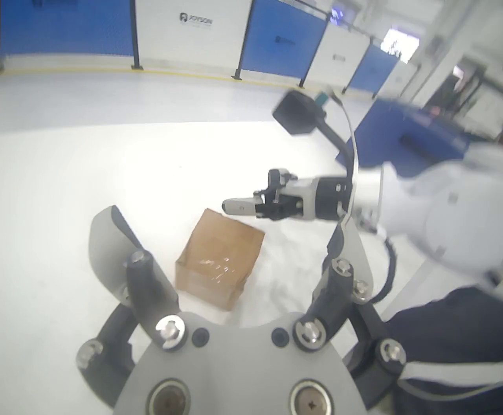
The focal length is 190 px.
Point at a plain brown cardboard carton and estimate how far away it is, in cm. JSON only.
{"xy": [215, 263], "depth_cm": 18.9}
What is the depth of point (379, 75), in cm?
378.2
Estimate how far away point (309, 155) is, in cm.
57.8
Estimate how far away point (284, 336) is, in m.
0.060
